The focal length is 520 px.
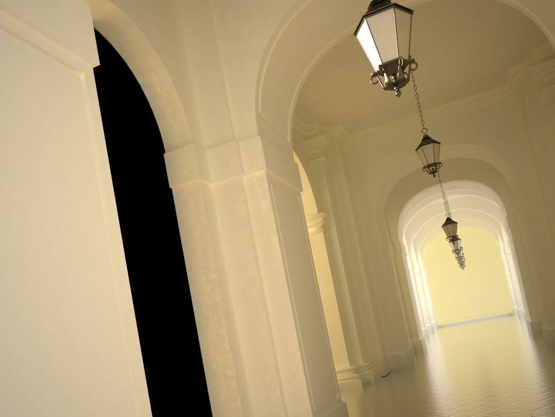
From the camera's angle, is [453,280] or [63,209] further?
[453,280]

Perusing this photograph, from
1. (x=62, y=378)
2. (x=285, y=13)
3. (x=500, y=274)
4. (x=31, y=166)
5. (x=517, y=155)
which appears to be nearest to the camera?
(x=62, y=378)

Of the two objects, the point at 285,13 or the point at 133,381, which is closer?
the point at 133,381

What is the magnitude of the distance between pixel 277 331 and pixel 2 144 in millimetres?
4136

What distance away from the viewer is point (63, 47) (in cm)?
345

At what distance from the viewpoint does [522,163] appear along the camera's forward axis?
13.5 m

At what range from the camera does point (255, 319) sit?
618 centimetres

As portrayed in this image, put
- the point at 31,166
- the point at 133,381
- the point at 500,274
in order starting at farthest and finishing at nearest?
the point at 500,274, the point at 133,381, the point at 31,166

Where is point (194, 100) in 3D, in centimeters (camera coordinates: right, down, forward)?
(-105, -135, 690)

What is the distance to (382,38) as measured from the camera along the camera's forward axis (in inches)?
176

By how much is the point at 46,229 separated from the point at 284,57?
511cm

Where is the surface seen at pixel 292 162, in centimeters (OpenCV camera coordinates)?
(21, -64, 770)

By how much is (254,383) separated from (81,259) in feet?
12.0

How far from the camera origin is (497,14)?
10393mm

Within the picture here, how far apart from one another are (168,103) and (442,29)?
6.28 m

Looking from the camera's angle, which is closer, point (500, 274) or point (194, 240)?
point (194, 240)

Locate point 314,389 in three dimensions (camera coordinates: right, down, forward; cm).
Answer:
(47, 222, 617)

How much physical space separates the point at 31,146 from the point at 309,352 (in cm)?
441

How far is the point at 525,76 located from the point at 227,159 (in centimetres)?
920

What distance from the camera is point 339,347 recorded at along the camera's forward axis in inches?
480

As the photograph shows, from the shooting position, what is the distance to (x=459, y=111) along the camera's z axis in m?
14.2

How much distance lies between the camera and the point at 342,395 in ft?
35.5

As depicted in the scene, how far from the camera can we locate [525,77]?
42.1 feet
